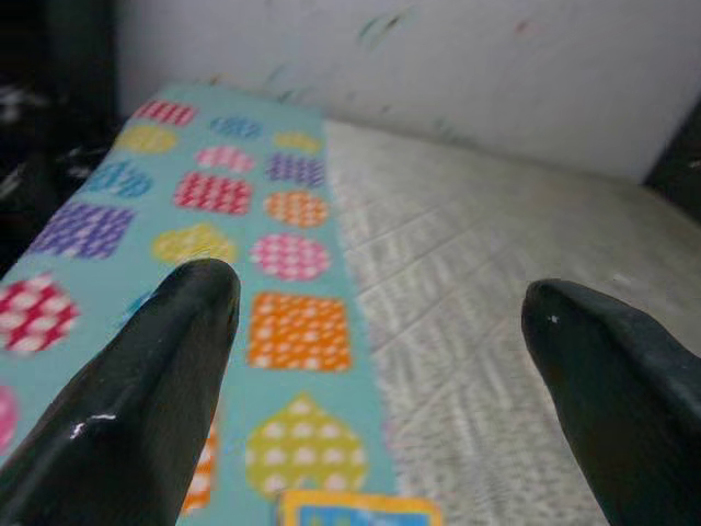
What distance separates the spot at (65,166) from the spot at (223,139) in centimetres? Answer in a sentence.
The spot at (65,166) and the spot at (223,139) sit about 32.4 cm from each other.
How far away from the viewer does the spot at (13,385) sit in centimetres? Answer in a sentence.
In camera coordinates, the spot at (13,385) has a depth of 44.8 cm.
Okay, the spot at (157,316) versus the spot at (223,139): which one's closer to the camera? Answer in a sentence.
Between the spot at (157,316) and the spot at (223,139), the one more in the foreground is the spot at (157,316).
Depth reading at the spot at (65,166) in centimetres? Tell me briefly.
The camera depth at the spot at (65,166) is 88.9 cm.
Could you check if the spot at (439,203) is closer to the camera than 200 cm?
yes
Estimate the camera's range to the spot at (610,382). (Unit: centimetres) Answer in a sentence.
As far as I can tell, the spot at (610,382) is 7.1 cm from the camera.
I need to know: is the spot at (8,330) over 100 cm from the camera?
no
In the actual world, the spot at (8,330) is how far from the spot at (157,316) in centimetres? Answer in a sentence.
The straight-line distance between the spot at (8,330) and the spot at (157,316) is 55.6 cm.
